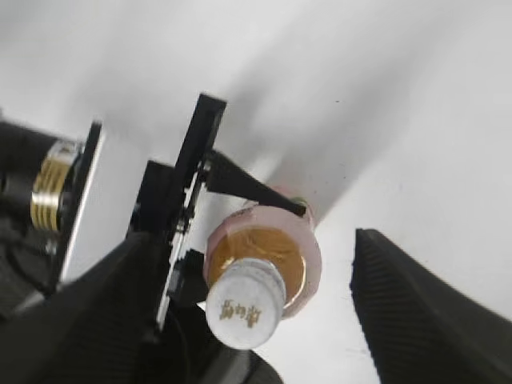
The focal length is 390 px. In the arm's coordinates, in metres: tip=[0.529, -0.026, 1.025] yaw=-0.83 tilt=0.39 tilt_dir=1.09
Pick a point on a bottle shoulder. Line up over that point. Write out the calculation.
Bottle shoulder: at (272, 251)
Spot straight below the gripper: (273, 216)
Offset right in the picture ≈ 0.001 m
Offset up in the picture ≈ -0.015 m
Picture right, in the arm's axes = (cos(yaw), sin(yaw)) = (cos(-0.83), sin(-0.83)) = (0.675, -0.738)
Picture up, in the arm's axes = (-sin(yaw), cos(yaw)) = (0.738, 0.675)
Move = offset right × picture right + offset up × picture up = 0.001 × (0.675, -0.738) + (-0.015) × (0.738, 0.675) = (-0.010, -0.011) m
Goal = tip + move = (0.529, -0.026) + (-0.010, -0.011) = (0.519, -0.037) m
Length of the move = √((-0.010)² + (-0.011)²) = 0.015 m
Already lined up (within 0.02 m)? 0.015 < 0.02, so yes
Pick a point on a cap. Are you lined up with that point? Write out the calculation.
Cap: at (244, 310)
Spot straight below the gripper: (273, 216)
Offset right in the picture ≈ -0.007 m
Offset up in the picture ≈ -0.027 m
Picture right, in the arm's axes = (cos(yaw), sin(yaw)) = (cos(-0.83), sin(-0.83)) = (0.675, -0.738)
Picture up, in the arm's axes = (-sin(yaw), cos(yaw)) = (0.738, 0.675)
Move = offset right × picture right + offset up × picture up = -0.007 × (0.675, -0.738) + (-0.027) × (0.738, 0.675) = (-0.025, -0.013) m
Goal = tip + move = (0.529, -0.026) + (-0.025, -0.013) = (0.504, -0.039) m
Length of the move = √((-0.025)² + (-0.013)²) = 0.028 m
Lined up (within 0.02 m)? 0.028 ≥ 0.02, so no
